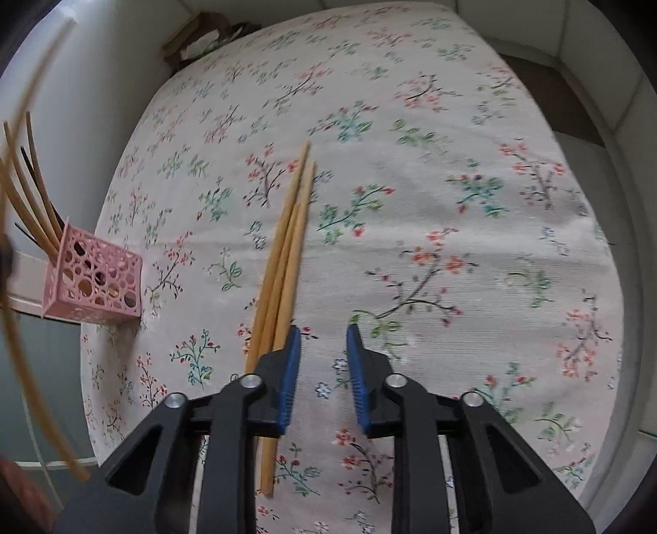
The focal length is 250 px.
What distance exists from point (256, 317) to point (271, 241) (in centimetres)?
5.2

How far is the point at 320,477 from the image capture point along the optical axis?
121 millimetres

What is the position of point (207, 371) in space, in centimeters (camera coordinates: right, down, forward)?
(-8.5, 7.3, 16.2)

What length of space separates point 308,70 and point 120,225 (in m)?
0.296

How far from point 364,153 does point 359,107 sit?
0.051 meters

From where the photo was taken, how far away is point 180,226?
204mm

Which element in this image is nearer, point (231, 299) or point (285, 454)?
point (285, 454)

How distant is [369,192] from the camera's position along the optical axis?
0.508 feet

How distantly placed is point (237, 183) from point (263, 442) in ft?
0.641

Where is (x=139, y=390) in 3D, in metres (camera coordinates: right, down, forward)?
(-0.183, 0.117, 0.182)

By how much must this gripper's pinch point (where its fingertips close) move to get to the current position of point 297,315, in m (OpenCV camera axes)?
(-0.017, -0.011, 0.022)

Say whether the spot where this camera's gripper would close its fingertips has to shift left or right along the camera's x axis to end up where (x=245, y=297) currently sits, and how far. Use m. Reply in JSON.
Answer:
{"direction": "left", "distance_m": 0.054}

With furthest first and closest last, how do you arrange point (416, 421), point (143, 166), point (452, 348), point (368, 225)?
point (143, 166)
point (368, 225)
point (452, 348)
point (416, 421)

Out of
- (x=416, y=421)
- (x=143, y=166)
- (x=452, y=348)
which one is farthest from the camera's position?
(x=143, y=166)

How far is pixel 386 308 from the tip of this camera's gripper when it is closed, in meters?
0.038

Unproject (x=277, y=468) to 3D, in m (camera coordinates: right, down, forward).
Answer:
(-0.031, 0.131, 0.130)

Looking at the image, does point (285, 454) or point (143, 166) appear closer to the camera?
point (285, 454)

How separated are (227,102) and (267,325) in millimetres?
257

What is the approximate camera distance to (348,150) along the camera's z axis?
0.166m

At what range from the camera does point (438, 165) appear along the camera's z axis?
143mm

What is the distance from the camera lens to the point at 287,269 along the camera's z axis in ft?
0.514

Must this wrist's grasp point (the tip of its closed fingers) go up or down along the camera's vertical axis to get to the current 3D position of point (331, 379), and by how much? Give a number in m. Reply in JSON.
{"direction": "down", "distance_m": 0.024}

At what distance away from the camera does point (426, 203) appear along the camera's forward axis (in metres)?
0.141

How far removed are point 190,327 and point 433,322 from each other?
0.171 metres

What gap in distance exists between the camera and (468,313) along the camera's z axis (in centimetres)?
12.0

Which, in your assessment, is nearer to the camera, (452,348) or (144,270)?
(452,348)

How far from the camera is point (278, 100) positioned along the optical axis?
0.667 feet
